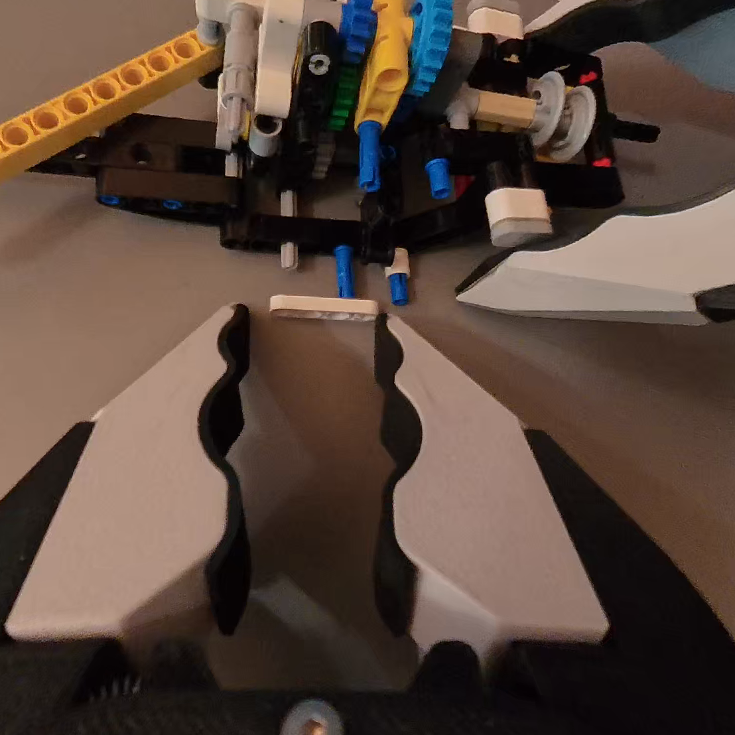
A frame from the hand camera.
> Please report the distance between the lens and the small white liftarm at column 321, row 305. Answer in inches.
Close to 5.9 in.
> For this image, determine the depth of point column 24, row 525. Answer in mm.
That's 71 mm.
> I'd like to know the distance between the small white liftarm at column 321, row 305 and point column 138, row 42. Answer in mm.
It comes to 105 mm.
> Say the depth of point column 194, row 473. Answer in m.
The camera is 0.082 m from point column 194, row 473.
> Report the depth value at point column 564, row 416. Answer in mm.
Point column 564, row 416 sits about 166 mm away.
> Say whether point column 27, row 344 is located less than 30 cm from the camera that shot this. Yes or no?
yes
